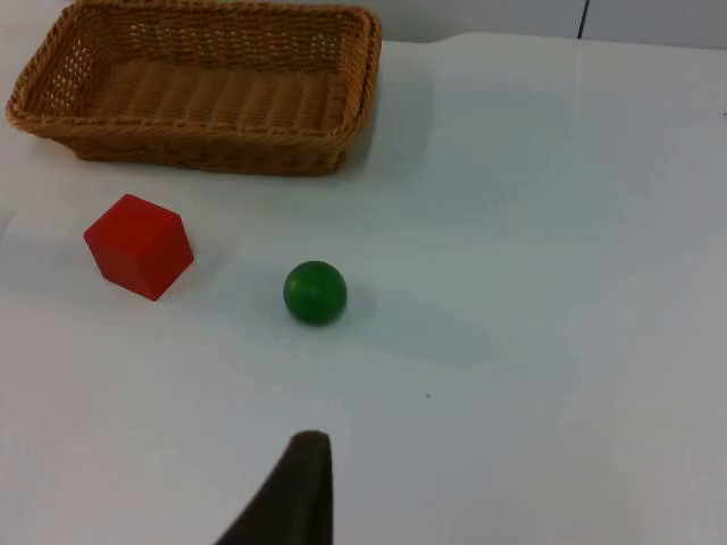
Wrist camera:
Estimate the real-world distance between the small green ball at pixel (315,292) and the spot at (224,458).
12.0 centimeters

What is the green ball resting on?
A white surface

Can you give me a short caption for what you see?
Toy shapes near a wicker container

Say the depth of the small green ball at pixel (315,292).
46.2 centimeters

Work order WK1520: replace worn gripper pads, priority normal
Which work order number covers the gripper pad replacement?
WK1520

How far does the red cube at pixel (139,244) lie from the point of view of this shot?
47.1 centimeters

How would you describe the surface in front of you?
It is a smooth, pale, mostly empty surface.

